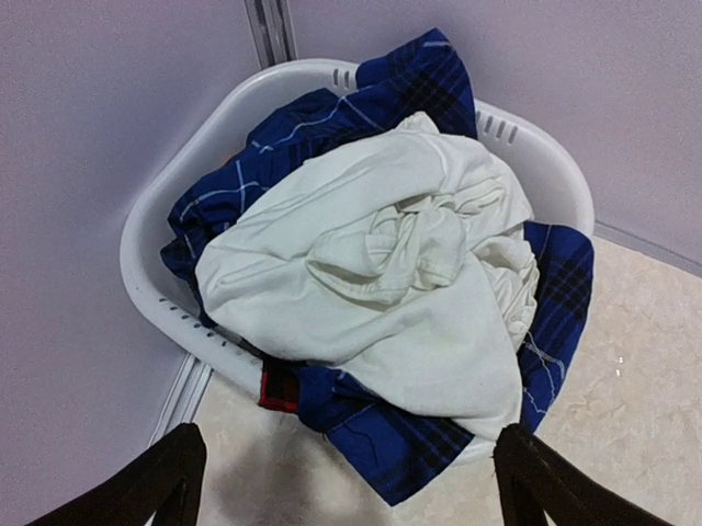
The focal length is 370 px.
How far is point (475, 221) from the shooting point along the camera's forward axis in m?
0.245

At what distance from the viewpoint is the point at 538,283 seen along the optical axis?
0.260m

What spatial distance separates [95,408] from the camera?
0.263 metres

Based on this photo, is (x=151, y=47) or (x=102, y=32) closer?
(x=102, y=32)

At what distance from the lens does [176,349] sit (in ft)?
1.233

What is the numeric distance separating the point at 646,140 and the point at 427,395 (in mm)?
348

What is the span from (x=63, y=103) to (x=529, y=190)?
0.368 meters

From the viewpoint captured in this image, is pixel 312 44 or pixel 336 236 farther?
pixel 312 44

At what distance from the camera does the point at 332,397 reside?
18.4 cm

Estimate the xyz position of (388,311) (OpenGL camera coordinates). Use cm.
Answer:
(2.2, -3.0, -20.2)

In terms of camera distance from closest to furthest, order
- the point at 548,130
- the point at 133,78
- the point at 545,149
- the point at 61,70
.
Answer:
the point at 61,70
the point at 133,78
the point at 545,149
the point at 548,130

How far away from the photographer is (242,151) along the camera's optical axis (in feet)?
1.113

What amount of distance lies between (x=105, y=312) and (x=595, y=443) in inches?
19.18

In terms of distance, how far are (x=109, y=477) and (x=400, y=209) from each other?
376mm

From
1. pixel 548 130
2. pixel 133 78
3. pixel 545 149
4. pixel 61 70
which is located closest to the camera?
pixel 61 70

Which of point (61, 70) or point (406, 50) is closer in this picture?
point (61, 70)

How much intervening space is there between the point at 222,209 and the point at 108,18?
16.9cm

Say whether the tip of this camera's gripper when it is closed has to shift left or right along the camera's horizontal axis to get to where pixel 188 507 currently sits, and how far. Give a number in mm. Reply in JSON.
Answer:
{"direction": "left", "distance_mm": 43}

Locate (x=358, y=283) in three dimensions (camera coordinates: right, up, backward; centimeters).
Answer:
(0.5, -1.4, -20.6)

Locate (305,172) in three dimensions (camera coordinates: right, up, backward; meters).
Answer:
(-0.030, 0.060, -0.260)

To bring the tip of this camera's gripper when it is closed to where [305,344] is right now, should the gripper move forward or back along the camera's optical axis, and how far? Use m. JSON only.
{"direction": "forward", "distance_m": 0.097}

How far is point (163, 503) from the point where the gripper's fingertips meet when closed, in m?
0.052

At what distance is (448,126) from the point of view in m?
0.310

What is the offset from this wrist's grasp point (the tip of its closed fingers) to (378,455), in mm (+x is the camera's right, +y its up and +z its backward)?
(15, -47, -77)

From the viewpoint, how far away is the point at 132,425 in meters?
0.314

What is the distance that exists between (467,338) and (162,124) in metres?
0.285

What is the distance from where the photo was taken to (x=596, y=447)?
296 millimetres
